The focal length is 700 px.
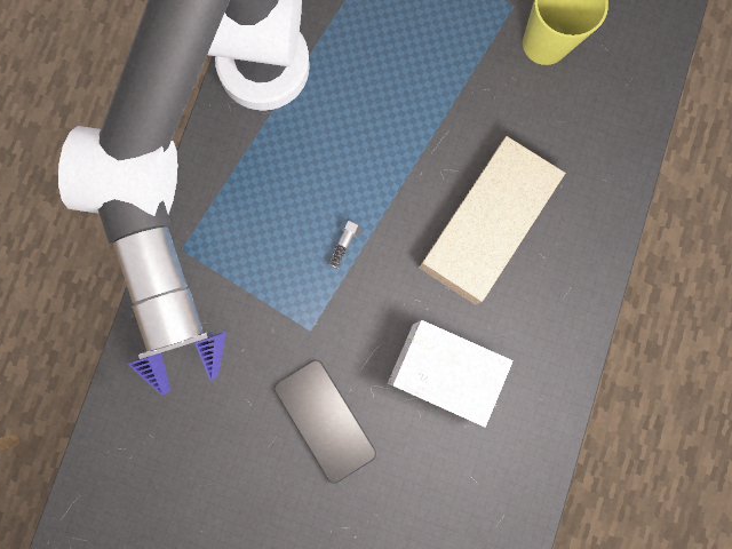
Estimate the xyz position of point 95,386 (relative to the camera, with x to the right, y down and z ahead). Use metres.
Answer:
(-0.355, 0.147, 0.899)

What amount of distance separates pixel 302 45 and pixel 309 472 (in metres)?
0.563

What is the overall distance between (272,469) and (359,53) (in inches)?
22.60

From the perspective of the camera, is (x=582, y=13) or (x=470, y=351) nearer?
(x=470, y=351)

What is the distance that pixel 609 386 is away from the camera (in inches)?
69.67

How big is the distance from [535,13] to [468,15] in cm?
13.2

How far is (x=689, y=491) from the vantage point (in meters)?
1.745

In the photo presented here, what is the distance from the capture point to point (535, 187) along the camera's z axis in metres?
0.910

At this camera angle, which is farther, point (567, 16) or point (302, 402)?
point (567, 16)

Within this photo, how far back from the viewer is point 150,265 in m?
0.755

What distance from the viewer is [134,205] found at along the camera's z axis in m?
0.749

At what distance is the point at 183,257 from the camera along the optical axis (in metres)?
0.926

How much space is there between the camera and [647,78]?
38.77 inches

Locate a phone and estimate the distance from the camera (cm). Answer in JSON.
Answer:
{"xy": [325, 421], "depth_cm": 89.8}

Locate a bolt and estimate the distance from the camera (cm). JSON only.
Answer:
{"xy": [344, 241], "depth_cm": 91.7}

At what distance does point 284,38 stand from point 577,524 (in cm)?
140.9

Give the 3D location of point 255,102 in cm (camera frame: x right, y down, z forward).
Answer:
(-14.7, -22.9, 92.5)

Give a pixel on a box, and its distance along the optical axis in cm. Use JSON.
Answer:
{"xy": [450, 372], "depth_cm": 82.7}

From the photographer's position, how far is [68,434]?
169.6cm

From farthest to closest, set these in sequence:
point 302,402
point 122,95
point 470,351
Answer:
point 302,402
point 470,351
point 122,95
